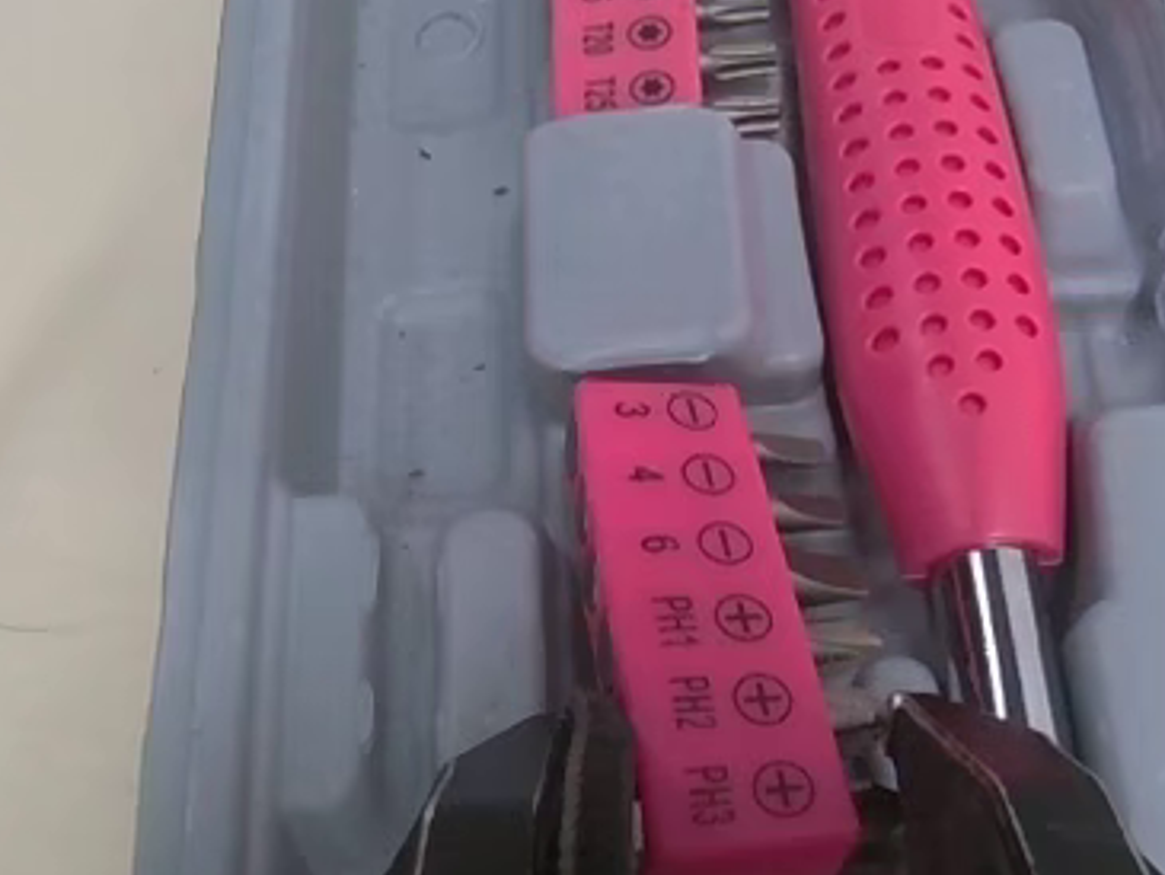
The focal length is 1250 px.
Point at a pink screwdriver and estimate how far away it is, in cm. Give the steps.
Position in the image: (936, 298)
Opposite edges: (826, 297), (1043, 261)
Size in the image = sqrt((1043 - 826)^2 + (297 - 261)^2) = 220 px
Physical size ≈ 2.1 cm
Depth = focal length * physical size / size in the image = 1250 * 2.1 / 220 = 11.9 cm
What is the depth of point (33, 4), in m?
0.166
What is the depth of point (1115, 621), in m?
0.106
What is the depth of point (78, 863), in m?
0.119
